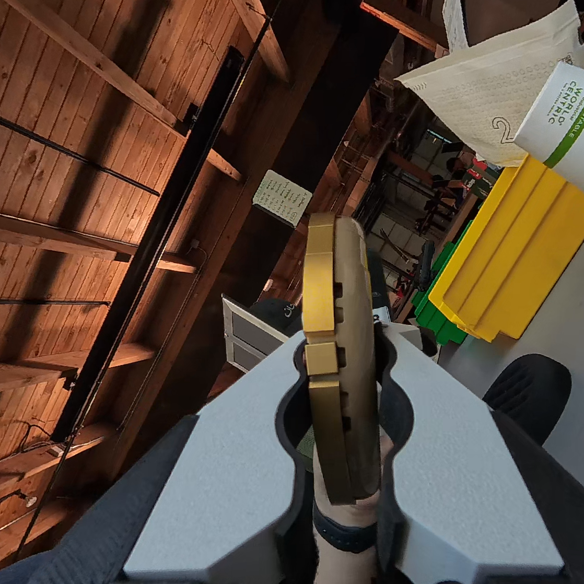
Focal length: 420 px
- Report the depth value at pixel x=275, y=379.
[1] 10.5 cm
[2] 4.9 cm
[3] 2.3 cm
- [1] 10.5 cm
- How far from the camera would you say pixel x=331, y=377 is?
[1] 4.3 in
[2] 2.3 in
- [1] 4.3 in
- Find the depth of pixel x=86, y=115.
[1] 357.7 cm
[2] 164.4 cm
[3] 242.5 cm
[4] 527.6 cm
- [1] 357.7 cm
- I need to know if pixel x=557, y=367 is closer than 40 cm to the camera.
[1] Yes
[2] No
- [1] Yes
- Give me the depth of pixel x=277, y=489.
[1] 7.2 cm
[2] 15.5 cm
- [1] 7.2 cm
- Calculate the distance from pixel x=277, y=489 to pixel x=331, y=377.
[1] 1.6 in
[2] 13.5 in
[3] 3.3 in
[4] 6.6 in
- [1] 1.6 in
